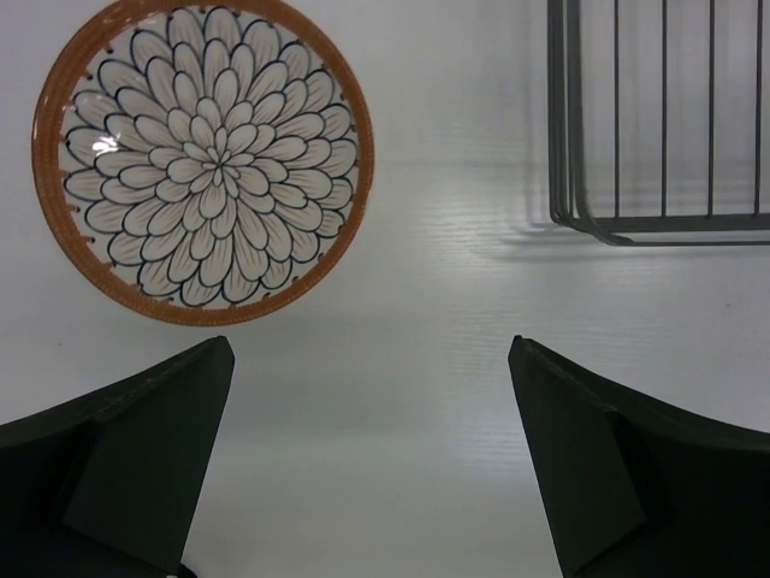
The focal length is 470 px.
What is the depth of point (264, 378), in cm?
32.2
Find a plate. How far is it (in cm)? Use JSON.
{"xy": [205, 145], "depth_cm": 30.7}
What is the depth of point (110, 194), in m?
0.304
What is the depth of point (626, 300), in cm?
32.2
